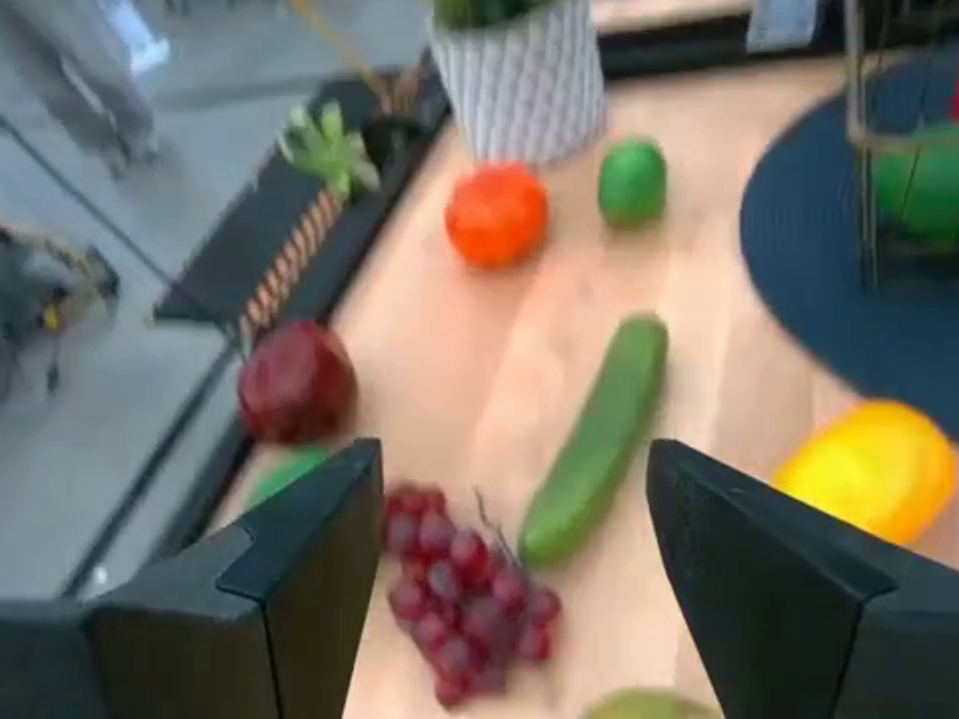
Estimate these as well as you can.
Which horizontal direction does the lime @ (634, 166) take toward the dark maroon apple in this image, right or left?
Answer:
left
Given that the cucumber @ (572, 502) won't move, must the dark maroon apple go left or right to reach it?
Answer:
right
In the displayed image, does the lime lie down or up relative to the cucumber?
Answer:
up
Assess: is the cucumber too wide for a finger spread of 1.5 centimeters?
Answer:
Yes.
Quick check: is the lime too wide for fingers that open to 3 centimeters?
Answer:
Yes.
